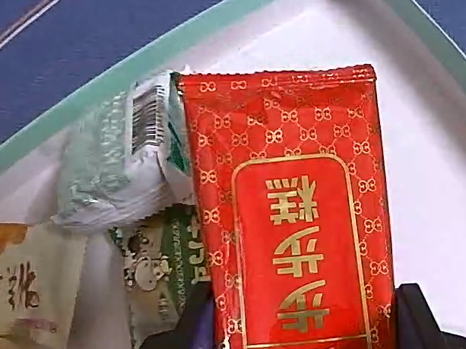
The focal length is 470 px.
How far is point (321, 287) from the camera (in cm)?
11.5
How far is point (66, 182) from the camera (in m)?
0.165
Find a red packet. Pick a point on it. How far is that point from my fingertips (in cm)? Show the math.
Where the fingertips would meet: at (304, 298), depth ≈ 12.9 cm
Red packet: at (286, 147), depth ≈ 12.9 cm
Ahead = object depth − fingertip depth = 12.9 − 12.9 = 0.0 cm
Right of the fingertips ≈ -0.5 cm
Down from the fingertips ≈ -4.3 cm
Straight-line distance = √(ahead² + right² + down²) = √(0.0² + (-0.5)² + (-4.3)²) = 4.3 cm
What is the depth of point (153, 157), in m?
0.158
